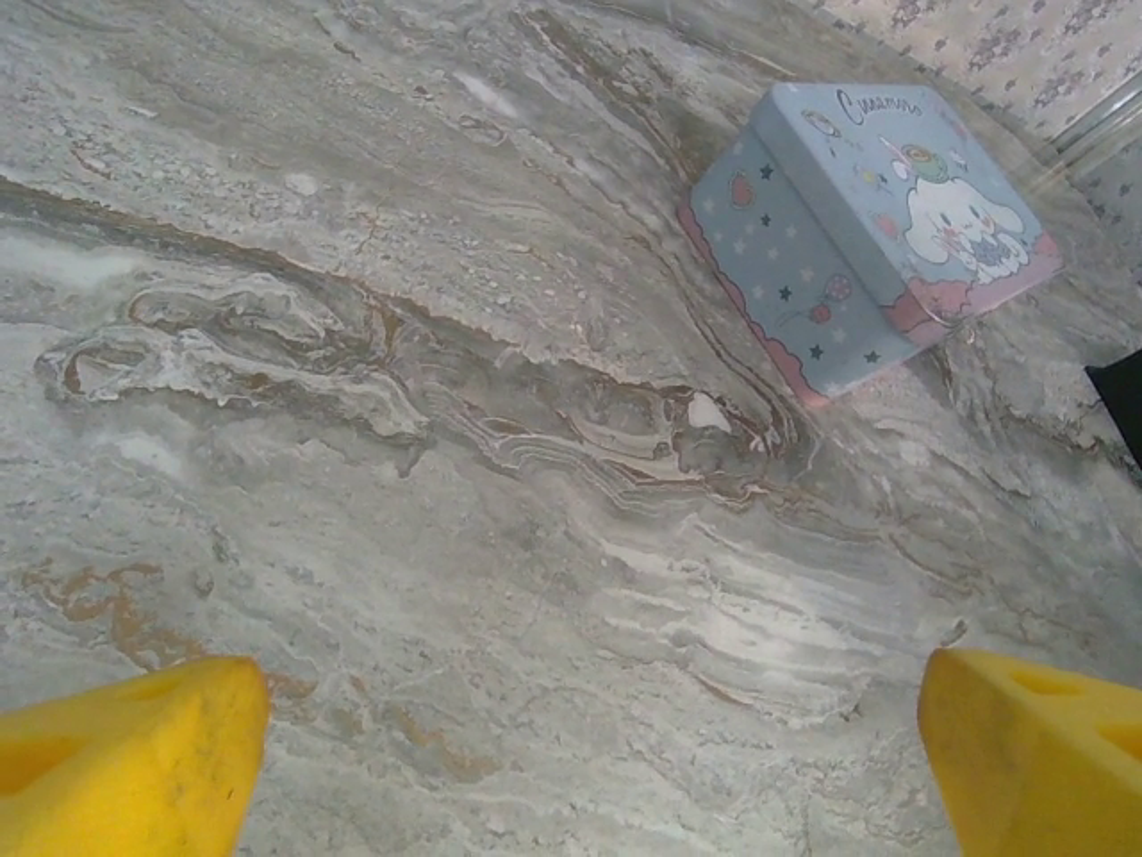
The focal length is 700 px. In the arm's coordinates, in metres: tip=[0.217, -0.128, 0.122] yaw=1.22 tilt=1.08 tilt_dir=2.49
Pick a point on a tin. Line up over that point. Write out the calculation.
Tin: pixel (875, 224)
Going straight down, the gripper lands at: (379, 770)
Gap right in the picture: about 0.152 m
Gap up in the picture: about 0.202 m
Picture right, in the arm's axes = (cos(yaw), sin(yaw)) = (cos(1.22), sin(1.22)) = (0.344, 0.939)
Picture up, in the arm's axes = (-sin(yaw), cos(yaw)) = (-0.939, 0.344)
Move = gap right * picture right + gap up * picture up = 0.152 * (0.344, 0.939) + 0.202 * (-0.939, 0.344) = (-0.137, 0.212) m
Goal = tip + move = (0.217, -0.128) + (-0.137, 0.212) = (0.080, 0.084) m
Length of the move = sqrt((-0.137)^2 + 0.212^2) = 0.252 m
Lined up before the move (within 0.02 m)? 0.252 >= 0.02, so no
